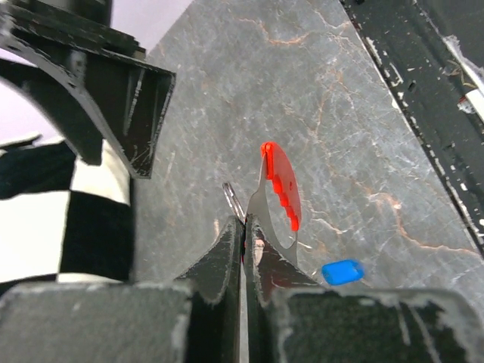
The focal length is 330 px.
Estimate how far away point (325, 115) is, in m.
0.400
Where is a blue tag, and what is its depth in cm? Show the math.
Pixel: (342, 272)
Opposite edges: (324, 276), (362, 268)
Apparent size = sqrt((362 - 324)^2 + (276 - 268)^2) = 39 px
True size ≈ 4.0 cm
Depth = focal length * true size / apparent size = 330 * 4.0 / 39 = 33.8 cm
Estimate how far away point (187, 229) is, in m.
0.532
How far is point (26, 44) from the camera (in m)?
0.165
